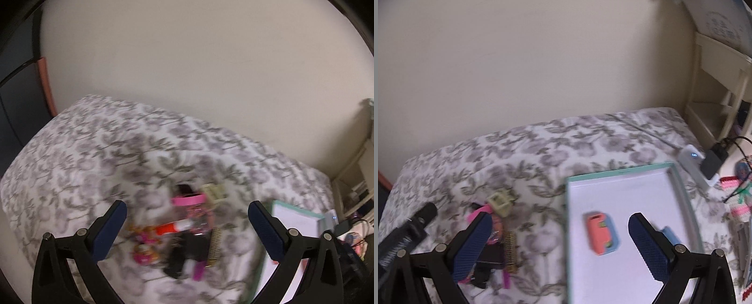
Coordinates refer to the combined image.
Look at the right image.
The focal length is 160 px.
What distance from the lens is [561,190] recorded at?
32.6 centimetres

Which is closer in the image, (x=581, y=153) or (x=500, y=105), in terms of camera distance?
(x=581, y=153)

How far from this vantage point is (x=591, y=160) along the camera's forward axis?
36.5 cm

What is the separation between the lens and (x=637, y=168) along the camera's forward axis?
298 mm

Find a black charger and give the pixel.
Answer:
[709,161]

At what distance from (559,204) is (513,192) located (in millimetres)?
111

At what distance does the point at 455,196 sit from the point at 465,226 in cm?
10.6

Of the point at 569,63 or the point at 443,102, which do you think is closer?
the point at 569,63

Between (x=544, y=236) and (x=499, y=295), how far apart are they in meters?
0.151

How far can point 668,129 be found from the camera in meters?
0.391

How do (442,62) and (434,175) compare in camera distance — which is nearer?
(442,62)

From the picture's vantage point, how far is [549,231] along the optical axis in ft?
0.893

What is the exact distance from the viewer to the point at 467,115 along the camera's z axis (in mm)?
486

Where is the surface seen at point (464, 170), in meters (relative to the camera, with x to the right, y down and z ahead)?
(-0.300, 0.052, 0.424)

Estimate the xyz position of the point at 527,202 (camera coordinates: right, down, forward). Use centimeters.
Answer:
(-7.7, 10.4, 32.1)

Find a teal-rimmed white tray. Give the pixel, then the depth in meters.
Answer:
(686, 198), 0.238 meters

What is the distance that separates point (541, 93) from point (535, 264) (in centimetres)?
42.5

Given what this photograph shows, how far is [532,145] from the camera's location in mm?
432

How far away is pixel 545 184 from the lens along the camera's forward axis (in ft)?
1.129
